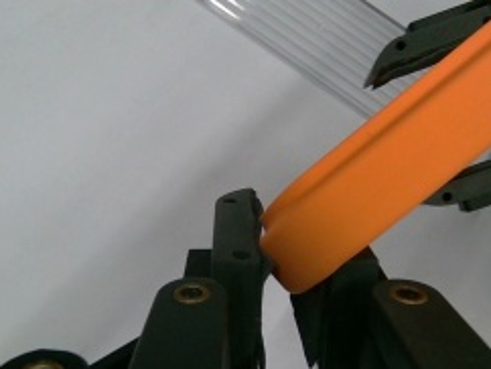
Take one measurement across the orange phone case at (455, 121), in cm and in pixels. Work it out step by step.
True span ≈ 1.8 cm
Endpoints: (421, 79), (480, 152)
Span in the image = √((480 - 421)² + (152 - 79)²) = 94 px
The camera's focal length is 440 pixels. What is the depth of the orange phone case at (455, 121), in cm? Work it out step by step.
Depth = focal length · true span / span in the image = 440 · 1.8 / 94 = 8.4 cm
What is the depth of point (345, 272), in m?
0.087
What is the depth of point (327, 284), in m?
0.090
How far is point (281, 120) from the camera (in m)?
0.295
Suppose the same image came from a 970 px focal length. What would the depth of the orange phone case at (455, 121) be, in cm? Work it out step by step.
Depth = focal length · true span / span in the image = 970 · 1.8 / 94 = 18.6 cm
